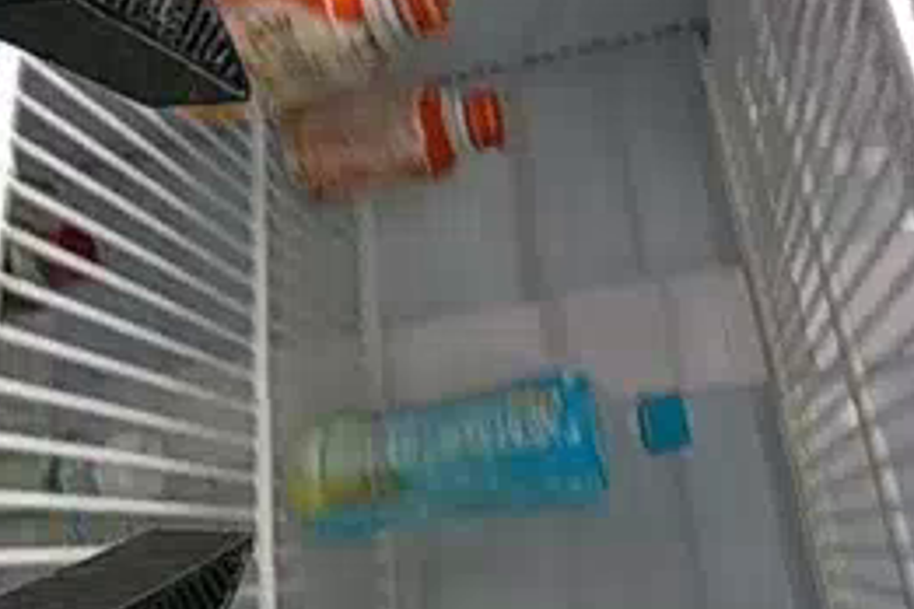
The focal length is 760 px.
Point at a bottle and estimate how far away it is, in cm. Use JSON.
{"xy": [372, 138], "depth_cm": 44.0}
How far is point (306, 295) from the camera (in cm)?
49.1
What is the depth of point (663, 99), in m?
0.587
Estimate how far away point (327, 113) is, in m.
0.445
